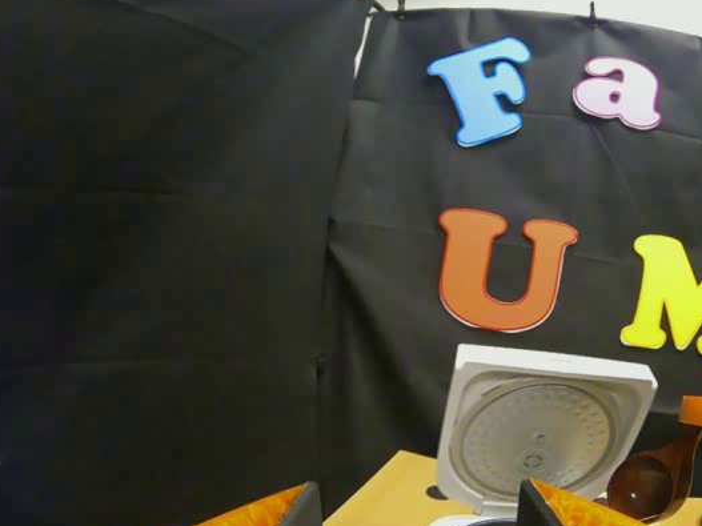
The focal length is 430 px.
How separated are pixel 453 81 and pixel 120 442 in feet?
3.86

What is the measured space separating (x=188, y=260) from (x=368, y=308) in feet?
1.47

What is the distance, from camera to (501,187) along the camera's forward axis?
0.95 m

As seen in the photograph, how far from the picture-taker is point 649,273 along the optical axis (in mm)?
794

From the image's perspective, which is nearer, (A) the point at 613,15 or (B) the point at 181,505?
(B) the point at 181,505

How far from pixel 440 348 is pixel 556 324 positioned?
0.910 feet

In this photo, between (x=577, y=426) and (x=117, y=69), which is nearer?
(x=577, y=426)

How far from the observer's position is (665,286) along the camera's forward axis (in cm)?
77.5

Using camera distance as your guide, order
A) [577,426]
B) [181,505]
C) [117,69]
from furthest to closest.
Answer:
[181,505] → [117,69] → [577,426]

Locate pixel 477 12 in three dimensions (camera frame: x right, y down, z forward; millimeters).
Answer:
(310, -831, 989)

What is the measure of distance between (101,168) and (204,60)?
30.0 cm

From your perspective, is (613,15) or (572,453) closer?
(572,453)

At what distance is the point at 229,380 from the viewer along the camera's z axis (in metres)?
0.82

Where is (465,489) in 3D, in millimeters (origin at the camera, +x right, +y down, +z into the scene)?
(125, 304, 424)

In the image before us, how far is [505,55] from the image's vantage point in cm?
95.1

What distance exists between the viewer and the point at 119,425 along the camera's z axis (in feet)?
2.04

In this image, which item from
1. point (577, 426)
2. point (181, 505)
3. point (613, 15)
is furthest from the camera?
point (613, 15)

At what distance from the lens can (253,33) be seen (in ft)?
2.52

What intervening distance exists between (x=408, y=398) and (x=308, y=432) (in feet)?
0.92

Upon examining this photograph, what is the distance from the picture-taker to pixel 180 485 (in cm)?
70.1

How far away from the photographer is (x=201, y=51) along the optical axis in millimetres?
686

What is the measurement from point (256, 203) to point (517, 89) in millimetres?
704

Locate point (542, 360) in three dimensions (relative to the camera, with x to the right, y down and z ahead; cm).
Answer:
(19.3, 11.1, 38.9)
